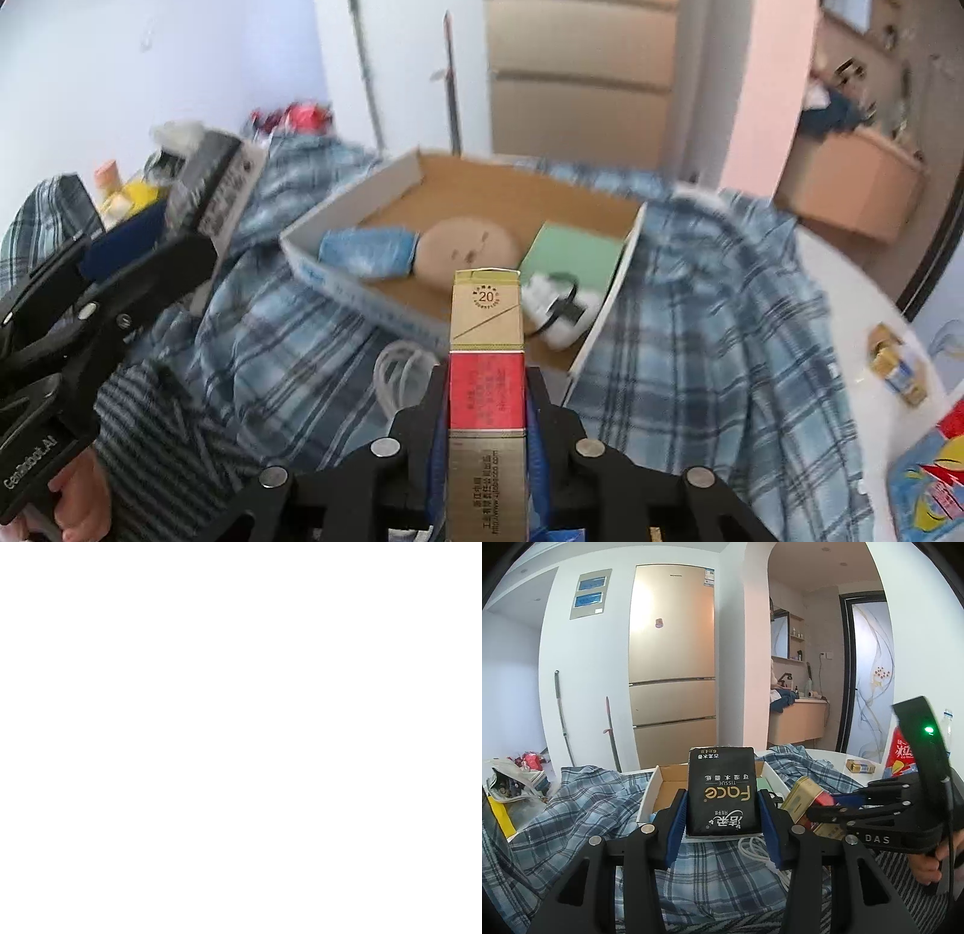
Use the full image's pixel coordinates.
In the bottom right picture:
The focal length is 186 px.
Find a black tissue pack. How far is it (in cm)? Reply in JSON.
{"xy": [722, 792], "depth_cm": 11.3}
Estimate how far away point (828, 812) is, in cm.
14.9
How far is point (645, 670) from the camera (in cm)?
91.2
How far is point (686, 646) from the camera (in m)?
0.963
